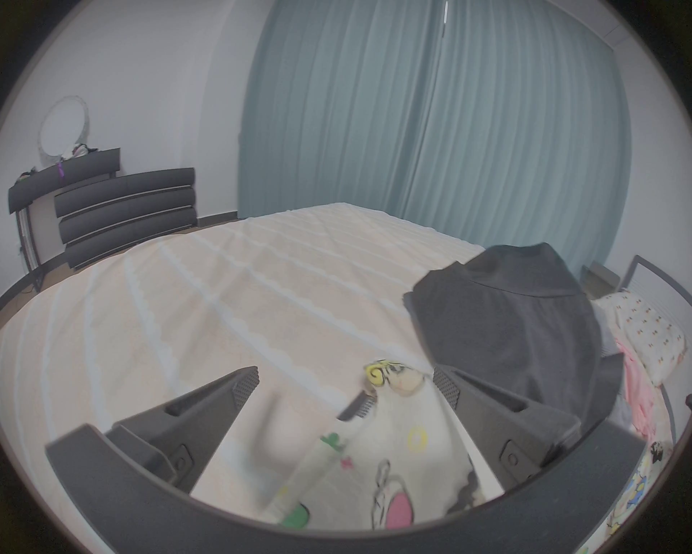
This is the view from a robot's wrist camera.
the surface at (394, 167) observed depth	109.2 cm
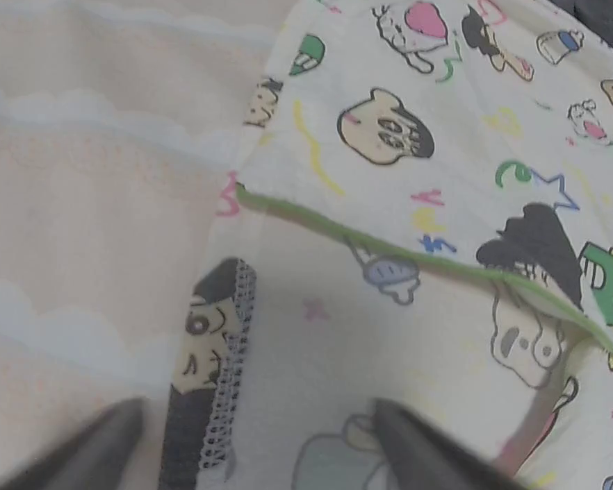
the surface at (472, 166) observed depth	13.9 cm
